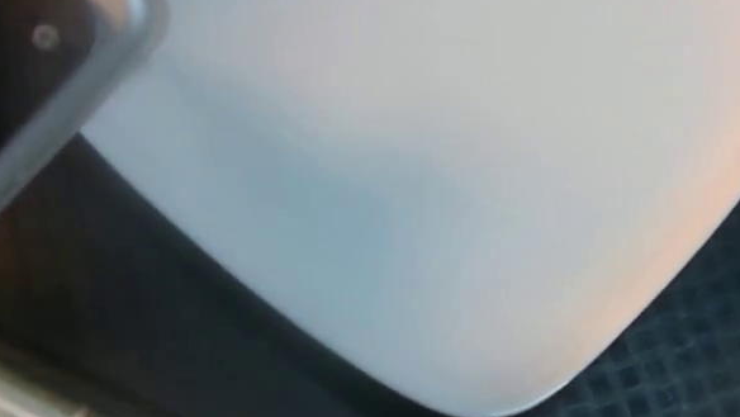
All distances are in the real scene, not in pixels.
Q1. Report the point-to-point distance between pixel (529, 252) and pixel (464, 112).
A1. Approximately 5.8 centimetres

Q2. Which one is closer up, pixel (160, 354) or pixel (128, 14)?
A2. Pixel (128, 14)

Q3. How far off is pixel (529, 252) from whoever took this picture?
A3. Approximately 39.0 centimetres

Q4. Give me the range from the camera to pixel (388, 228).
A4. Approximately 39.6 centimetres

